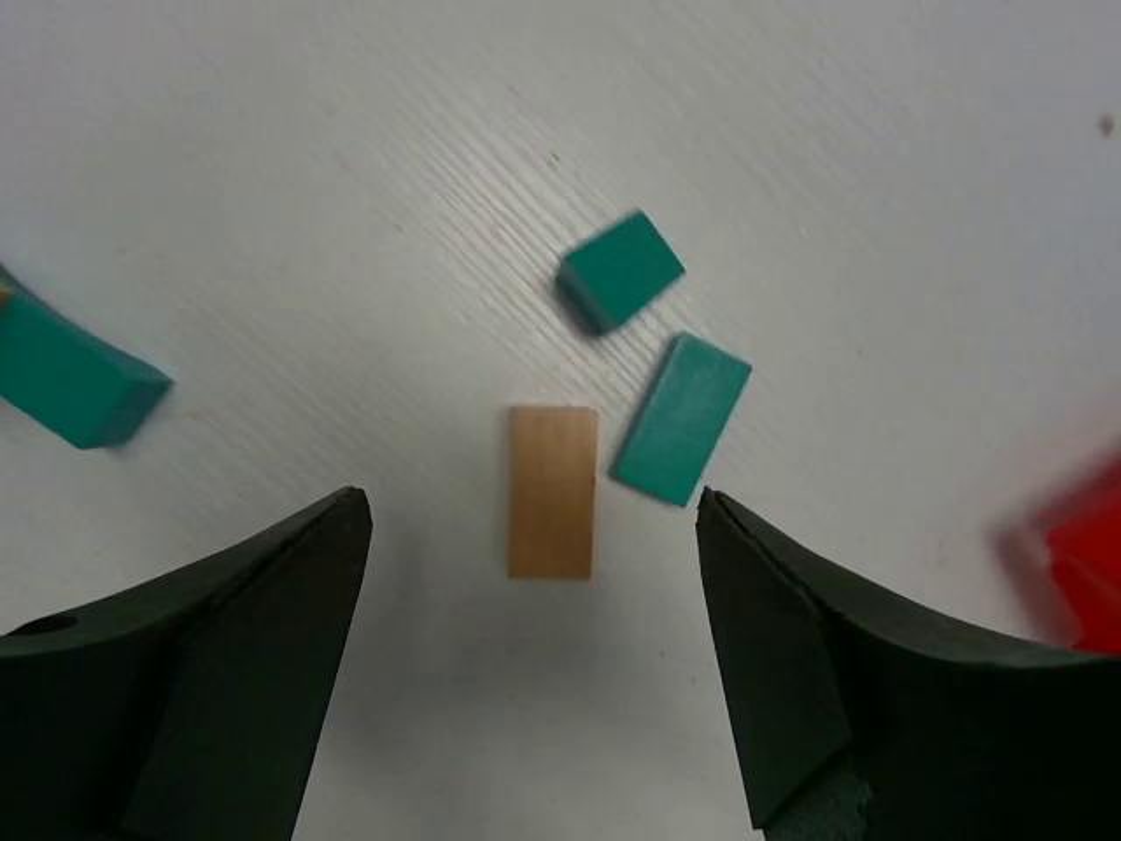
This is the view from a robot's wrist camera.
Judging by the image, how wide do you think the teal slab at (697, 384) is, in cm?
2.5 centimetres.

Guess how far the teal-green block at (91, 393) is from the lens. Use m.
0.185 metres.

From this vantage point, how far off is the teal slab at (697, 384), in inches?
8.3 inches.

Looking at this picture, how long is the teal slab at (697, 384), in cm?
5.0 centimetres.

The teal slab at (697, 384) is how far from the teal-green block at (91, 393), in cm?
17.2 centimetres.

